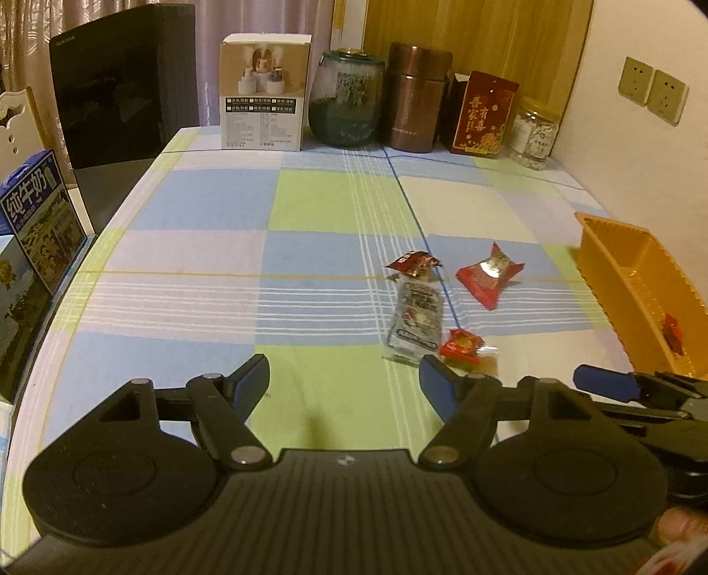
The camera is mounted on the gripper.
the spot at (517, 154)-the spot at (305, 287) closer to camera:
The spot at (305, 287)
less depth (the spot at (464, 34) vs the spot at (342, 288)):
The spot at (342, 288)
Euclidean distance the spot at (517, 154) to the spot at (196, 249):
24.6 inches
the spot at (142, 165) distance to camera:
25.8 inches
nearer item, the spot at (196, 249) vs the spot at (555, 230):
The spot at (196, 249)
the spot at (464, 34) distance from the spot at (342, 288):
22.1 inches
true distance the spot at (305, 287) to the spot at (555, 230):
15.2 inches
